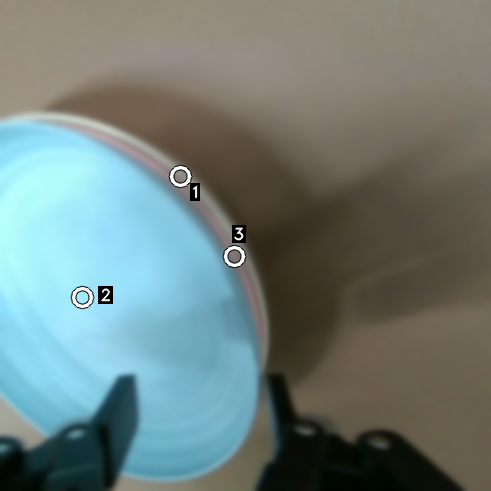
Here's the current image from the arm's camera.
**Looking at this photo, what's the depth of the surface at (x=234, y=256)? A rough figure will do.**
~16 cm

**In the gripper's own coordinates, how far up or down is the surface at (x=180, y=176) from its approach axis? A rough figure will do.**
9 cm up

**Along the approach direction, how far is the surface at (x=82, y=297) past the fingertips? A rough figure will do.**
~6 cm

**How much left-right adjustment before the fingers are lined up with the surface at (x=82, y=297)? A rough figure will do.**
7 cm to the left

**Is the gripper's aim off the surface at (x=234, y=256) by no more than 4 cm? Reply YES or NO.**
NO

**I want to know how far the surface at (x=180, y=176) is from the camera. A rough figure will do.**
~16 cm

